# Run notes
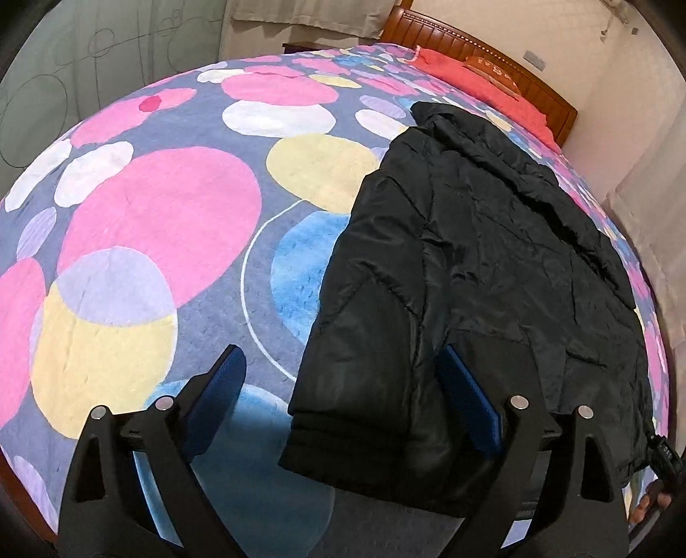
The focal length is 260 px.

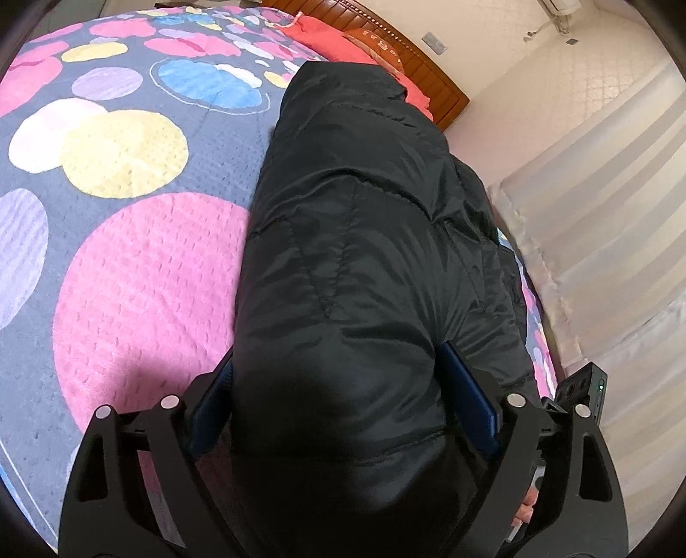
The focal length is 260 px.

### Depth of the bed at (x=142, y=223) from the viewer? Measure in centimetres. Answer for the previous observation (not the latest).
Around 12.9 cm.

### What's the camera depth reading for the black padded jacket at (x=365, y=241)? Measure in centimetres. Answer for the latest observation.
9.0 cm from the camera.

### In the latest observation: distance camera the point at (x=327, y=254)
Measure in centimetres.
It's roughly 8.6 cm from the lens.

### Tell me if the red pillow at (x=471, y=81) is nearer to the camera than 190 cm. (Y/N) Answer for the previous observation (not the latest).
Y

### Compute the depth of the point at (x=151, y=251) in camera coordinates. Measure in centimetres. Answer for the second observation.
Somewhere near 11.0 cm.

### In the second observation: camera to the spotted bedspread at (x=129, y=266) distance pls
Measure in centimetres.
9.8 cm from the camera.

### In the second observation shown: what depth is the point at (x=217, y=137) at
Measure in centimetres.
About 18.4 cm.

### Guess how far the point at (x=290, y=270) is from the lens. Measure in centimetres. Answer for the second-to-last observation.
Roughly 13.8 cm from the viewpoint.

